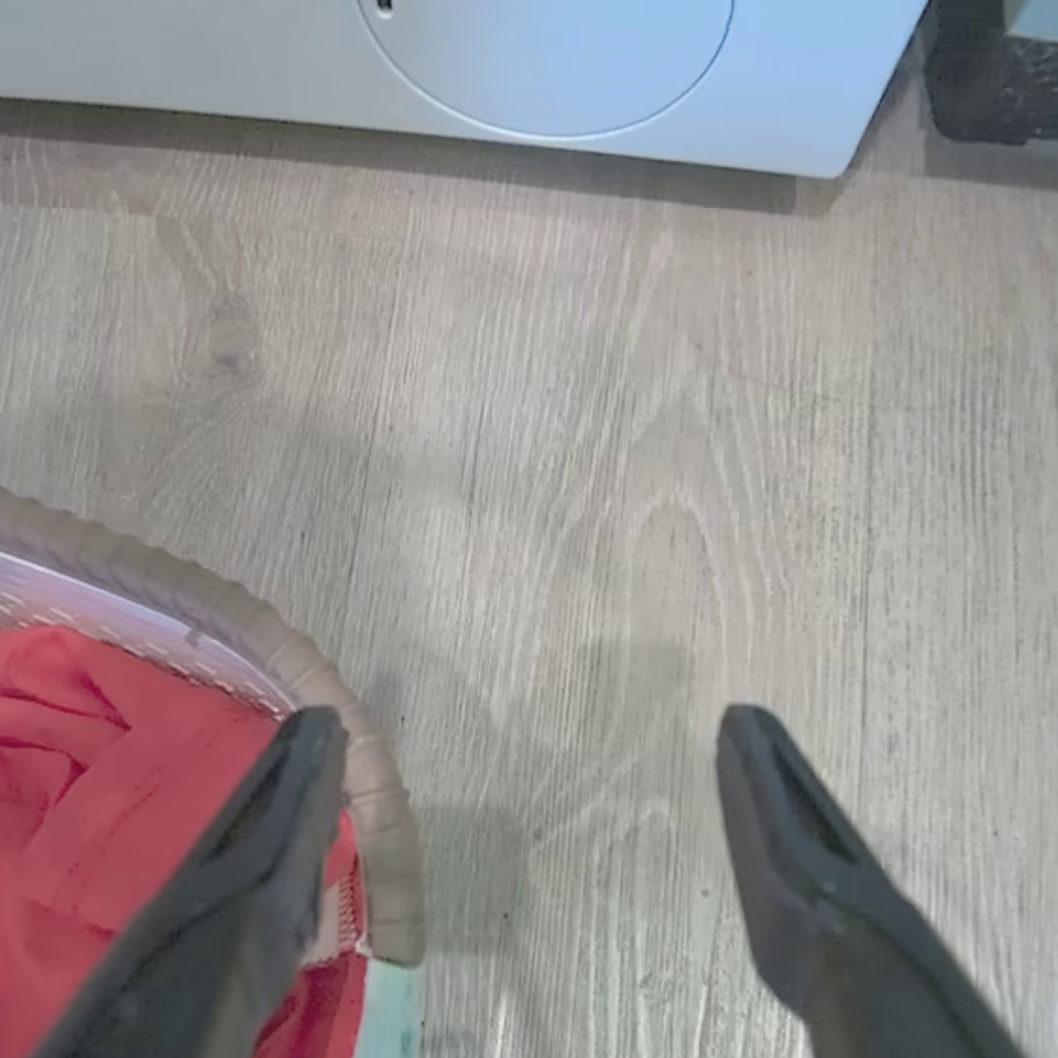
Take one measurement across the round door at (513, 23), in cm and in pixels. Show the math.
Physical span: about 10.6 cm
Opposite edges: (366, 23), (728, 23)
Apparent span = 728 - 366 = 362 px
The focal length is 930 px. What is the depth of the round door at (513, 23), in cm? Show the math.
Depth = focal length * physical span / apparent span = 930 * 10.6 / 362 = 27.2 cm
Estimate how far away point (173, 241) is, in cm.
35.2
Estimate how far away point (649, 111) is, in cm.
30.4
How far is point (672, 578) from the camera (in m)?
0.323
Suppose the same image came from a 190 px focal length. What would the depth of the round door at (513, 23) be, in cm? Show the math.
Depth = focal length * physical span / apparent span = 190 * 10.6 / 362 = 5.6 cm
